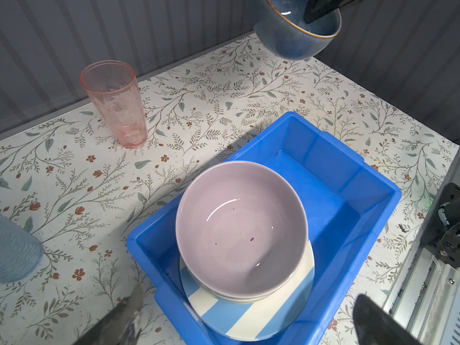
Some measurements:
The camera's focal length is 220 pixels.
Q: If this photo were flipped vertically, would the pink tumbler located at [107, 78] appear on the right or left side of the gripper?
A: left
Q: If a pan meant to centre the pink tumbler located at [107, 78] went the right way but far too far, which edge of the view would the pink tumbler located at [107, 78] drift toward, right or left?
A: right
